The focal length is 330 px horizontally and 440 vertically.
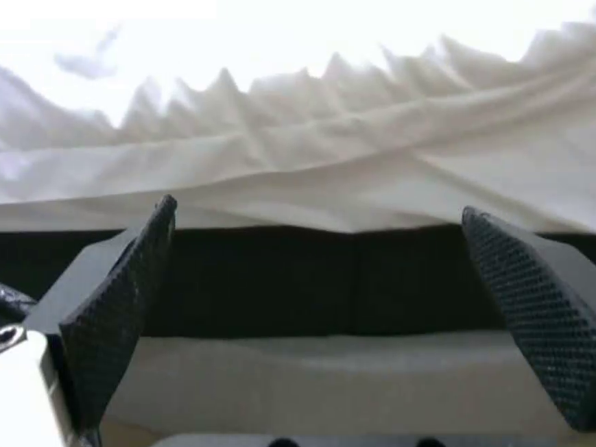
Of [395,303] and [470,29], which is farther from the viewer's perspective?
[395,303]

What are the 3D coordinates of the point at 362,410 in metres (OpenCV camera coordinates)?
(0.097, 0.212, 0.507)

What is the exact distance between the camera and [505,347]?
0.558 m

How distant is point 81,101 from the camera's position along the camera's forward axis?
27.7 centimetres

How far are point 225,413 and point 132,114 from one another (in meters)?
0.342

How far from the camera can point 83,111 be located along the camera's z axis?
0.280 metres

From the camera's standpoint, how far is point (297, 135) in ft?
1.124

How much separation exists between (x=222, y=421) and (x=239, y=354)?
92 mm

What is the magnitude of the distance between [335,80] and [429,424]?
465 millimetres

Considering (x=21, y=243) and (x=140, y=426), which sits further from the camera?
(x=140, y=426)

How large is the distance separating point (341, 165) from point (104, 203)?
260mm

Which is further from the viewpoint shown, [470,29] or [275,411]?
[275,411]

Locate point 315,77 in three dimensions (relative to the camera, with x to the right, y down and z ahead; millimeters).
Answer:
(17, -104, 317)

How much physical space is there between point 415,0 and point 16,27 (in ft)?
1.169

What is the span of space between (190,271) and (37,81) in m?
0.219

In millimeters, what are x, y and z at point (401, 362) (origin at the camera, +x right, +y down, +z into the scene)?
(152, 154, 496)

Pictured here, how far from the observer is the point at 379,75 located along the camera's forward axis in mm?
339

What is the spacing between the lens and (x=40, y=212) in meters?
0.350

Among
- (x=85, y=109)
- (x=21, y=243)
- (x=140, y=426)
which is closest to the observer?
(x=85, y=109)

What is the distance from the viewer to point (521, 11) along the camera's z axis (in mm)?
370

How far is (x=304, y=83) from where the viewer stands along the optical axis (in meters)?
0.314

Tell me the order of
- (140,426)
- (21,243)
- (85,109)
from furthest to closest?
1. (140,426)
2. (21,243)
3. (85,109)

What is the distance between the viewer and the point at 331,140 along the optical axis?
36.2cm
